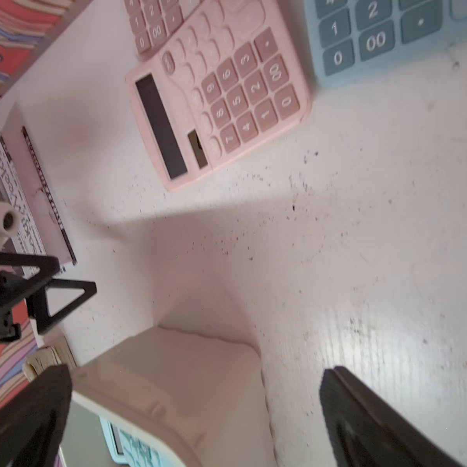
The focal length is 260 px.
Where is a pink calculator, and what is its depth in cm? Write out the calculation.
Pixel: (219, 91)
Opposite edges: (136, 121), (292, 43)
Apparent size = sqrt((292 - 136)^2 + (121 - 43)^2) = 174 px
Real size ≈ 15.1 cm
Distance = focal length * real size / apparent size = 260 * 15.1 / 174 = 22.6 cm
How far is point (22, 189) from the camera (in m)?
0.440
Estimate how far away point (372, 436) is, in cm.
7.1
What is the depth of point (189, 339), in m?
0.316
